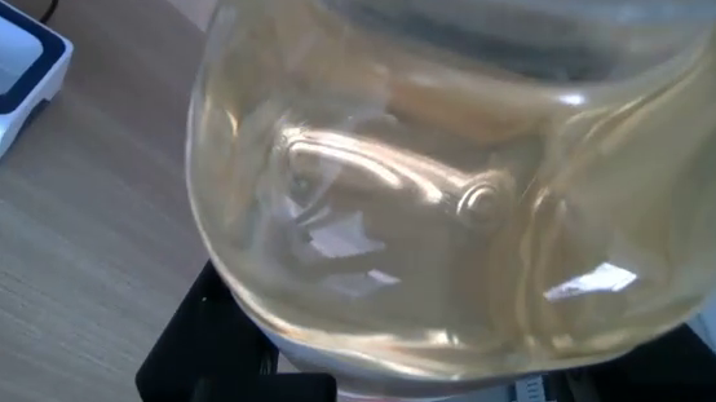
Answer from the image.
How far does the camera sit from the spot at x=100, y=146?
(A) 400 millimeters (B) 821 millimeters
(A) 400 millimeters

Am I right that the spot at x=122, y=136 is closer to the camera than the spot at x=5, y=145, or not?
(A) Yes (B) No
(B) No

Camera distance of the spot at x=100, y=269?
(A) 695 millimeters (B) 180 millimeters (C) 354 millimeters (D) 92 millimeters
(C) 354 millimeters

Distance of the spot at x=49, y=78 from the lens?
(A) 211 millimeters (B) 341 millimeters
(B) 341 millimeters

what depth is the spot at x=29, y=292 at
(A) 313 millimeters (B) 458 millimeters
(A) 313 millimeters

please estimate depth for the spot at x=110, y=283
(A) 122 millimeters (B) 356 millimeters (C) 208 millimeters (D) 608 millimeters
(B) 356 millimeters

